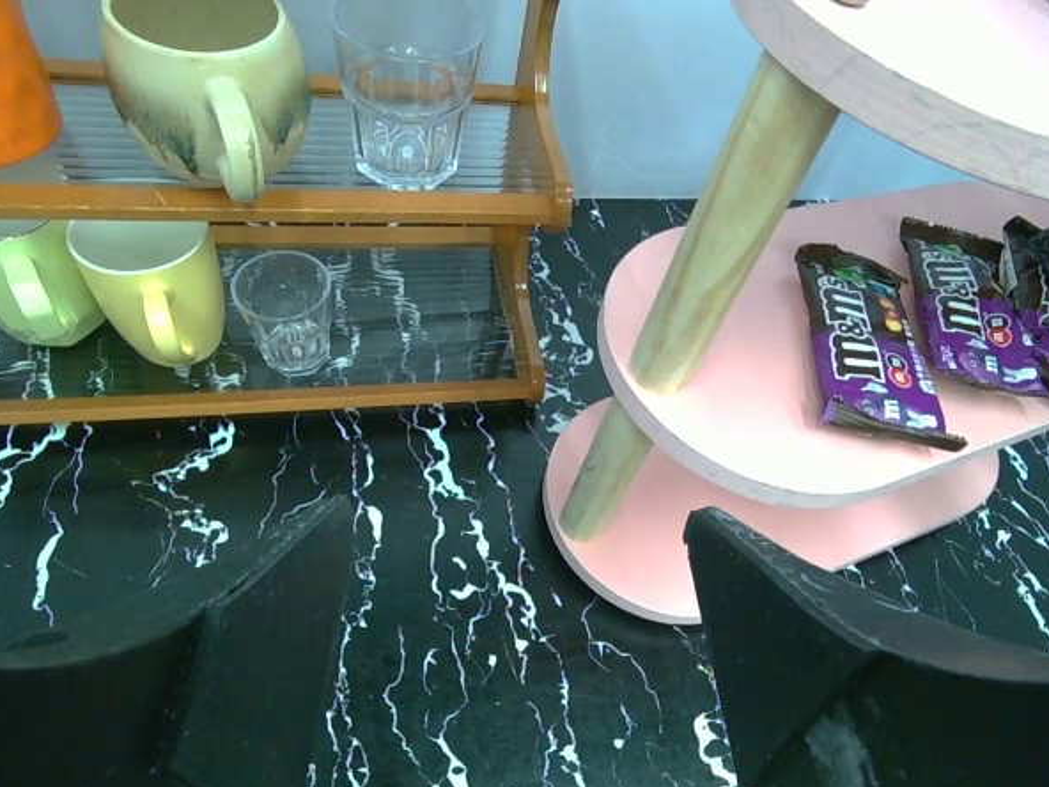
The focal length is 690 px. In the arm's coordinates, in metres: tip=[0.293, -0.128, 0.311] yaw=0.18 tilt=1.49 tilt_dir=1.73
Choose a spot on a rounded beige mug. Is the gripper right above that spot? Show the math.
Rounded beige mug: at (206, 75)
Spot straight below the gripper: (440, 771)
Error right in the picture ≈ -0.150 m
Error up in the picture ≈ 0.261 m
Picture right, in the arm's axes = (cos(yaw), sin(yaw)) = (cos(0.18), sin(0.18)) = (0.984, 0.179)
Picture up, in the arm's axes = (-sin(yaw), cos(yaw)) = (-0.179, 0.984)
Move = error right × picture right + error up × picture up = -0.150 × (0.984, 0.179) + 0.261 × (-0.179, 0.984) = (-0.194, 0.230) m
Target = tip + move = (0.293, -0.128) + (-0.194, 0.230) = (0.099, 0.102) m
Distance to move = √((-0.194)² + 0.230²) = 0.301 m
Lined up (within 0.02 m)? 0.301 ≥ 0.02, so no
